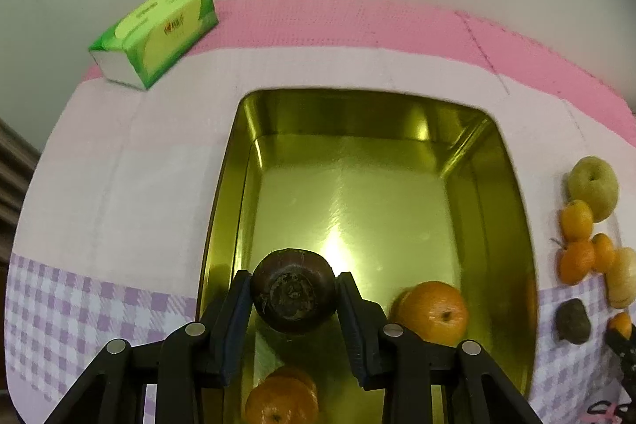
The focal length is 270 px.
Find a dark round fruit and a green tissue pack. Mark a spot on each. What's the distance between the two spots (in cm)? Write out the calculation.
Dark round fruit: pixel (292, 286), depth ≈ 10.6 cm
Green tissue pack: pixel (139, 48), depth ≈ 19.9 cm
Offset in the image plane ≈ 24.1 cm
Depth offset = 19.9 − 10.6 = 9.3 cm
Straight-line distance = √(offset in the image plane² + depth offset²) = √(24.1² + 9.3²) = 25.8 cm
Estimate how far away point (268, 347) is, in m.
0.144
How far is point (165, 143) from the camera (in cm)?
20.7
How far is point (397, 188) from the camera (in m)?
0.177
